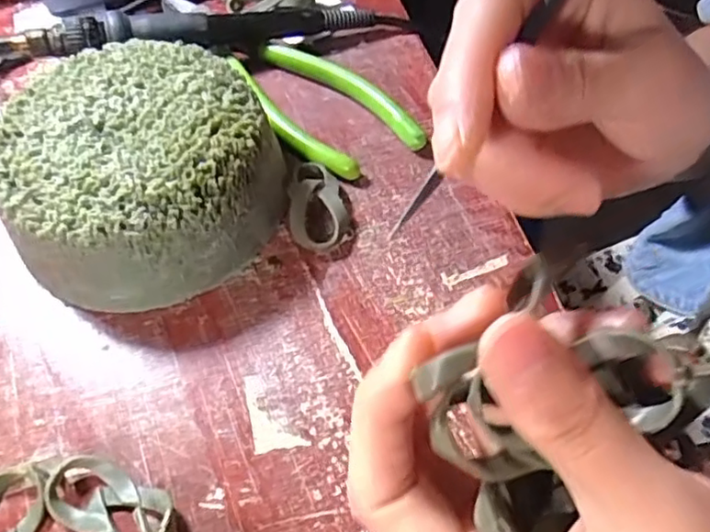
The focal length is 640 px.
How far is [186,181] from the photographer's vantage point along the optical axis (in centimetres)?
23.2

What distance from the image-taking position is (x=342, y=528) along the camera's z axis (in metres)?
0.207

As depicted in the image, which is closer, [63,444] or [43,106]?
[63,444]

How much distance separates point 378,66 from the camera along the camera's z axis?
1.078ft

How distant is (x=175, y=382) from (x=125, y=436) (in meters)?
0.024

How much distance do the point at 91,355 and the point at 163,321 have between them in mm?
28

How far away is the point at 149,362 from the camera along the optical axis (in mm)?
242

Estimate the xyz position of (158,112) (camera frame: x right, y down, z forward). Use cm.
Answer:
(-7.4, -5.8, 25.0)

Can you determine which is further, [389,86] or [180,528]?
[389,86]

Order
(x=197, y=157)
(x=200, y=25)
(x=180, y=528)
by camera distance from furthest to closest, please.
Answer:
(x=200, y=25), (x=197, y=157), (x=180, y=528)

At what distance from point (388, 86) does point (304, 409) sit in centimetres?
17.1

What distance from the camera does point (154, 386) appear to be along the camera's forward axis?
0.237 metres

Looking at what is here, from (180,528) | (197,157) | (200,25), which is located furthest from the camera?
(200,25)

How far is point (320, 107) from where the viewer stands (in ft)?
1.026

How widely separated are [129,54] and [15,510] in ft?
0.572

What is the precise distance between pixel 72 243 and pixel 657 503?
19.6 cm

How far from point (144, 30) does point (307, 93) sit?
7.8 centimetres

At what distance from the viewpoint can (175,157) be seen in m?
0.236

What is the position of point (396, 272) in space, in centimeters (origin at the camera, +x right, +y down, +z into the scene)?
(1.7, 0.3, 26.0)

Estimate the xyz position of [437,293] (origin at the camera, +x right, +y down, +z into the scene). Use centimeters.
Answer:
(3.3, 1.1, 25.3)

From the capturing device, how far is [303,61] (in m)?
0.320

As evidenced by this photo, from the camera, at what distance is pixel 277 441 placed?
0.224 meters

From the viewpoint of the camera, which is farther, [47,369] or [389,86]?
[389,86]
